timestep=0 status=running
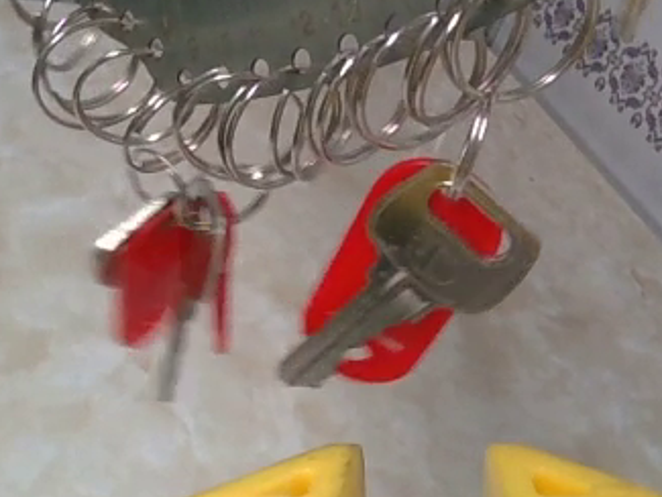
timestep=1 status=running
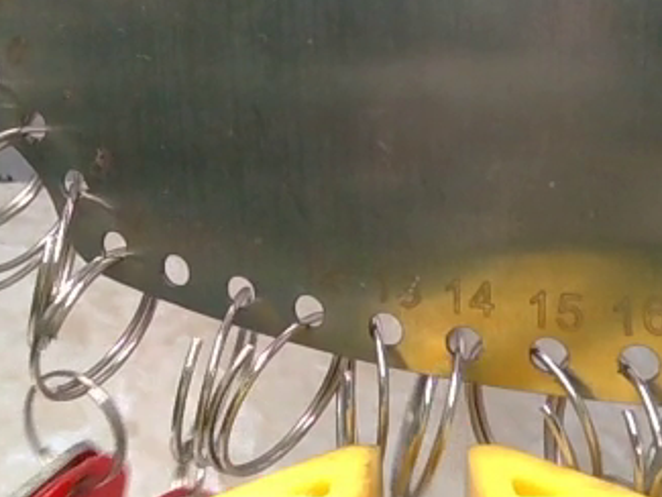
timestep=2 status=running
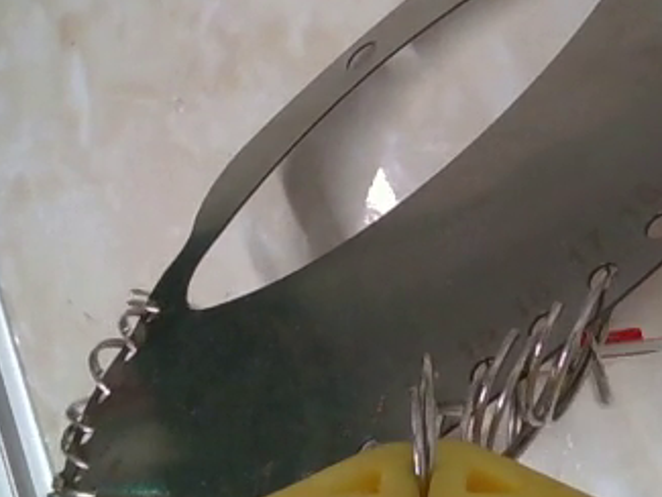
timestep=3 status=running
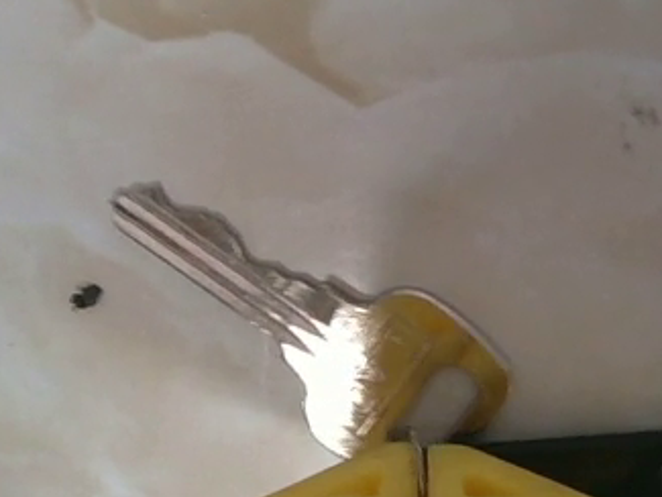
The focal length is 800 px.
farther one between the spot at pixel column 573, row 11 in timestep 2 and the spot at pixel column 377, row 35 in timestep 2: the spot at pixel column 377, row 35 in timestep 2
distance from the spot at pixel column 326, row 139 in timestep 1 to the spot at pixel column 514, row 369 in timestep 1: 3.4 cm
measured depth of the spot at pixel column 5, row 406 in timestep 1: 41.1 cm
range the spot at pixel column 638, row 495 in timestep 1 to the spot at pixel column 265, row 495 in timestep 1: 3.6 cm
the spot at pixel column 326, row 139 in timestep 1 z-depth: 9.3 cm
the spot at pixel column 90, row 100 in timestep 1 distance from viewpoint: 10.3 cm
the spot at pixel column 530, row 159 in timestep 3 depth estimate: 8.6 cm
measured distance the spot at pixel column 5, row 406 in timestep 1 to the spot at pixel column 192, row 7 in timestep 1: 36.1 cm
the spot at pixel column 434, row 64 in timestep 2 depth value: 18.8 cm
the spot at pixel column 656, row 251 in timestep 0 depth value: 64.6 cm
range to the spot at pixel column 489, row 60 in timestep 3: 8.4 cm
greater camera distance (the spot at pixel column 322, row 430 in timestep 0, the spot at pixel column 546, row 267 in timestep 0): the spot at pixel column 546, row 267 in timestep 0
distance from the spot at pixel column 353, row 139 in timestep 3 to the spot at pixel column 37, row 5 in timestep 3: 4.2 cm
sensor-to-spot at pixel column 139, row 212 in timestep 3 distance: 10.4 cm
